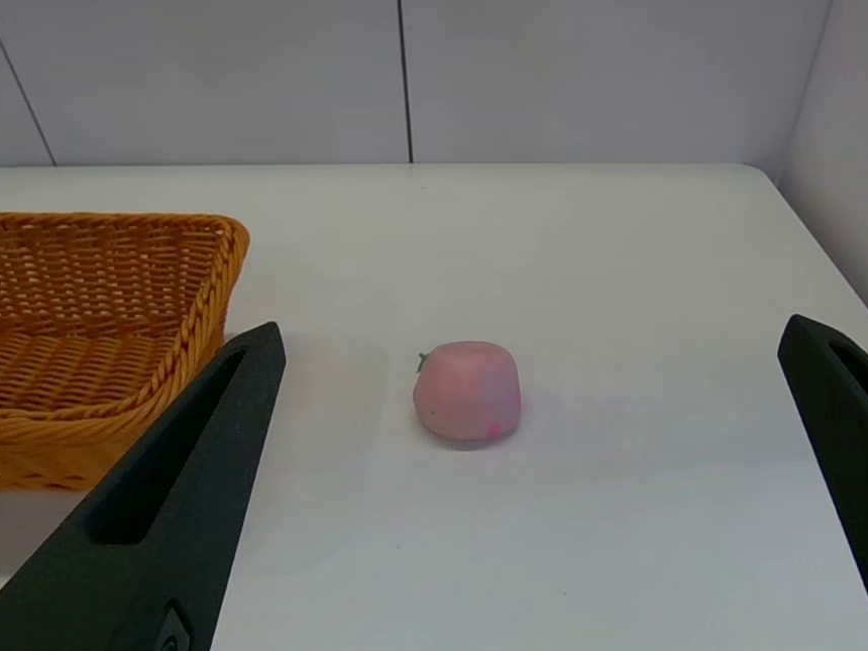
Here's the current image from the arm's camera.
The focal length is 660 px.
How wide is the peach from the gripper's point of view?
Probably around 6.5 cm.
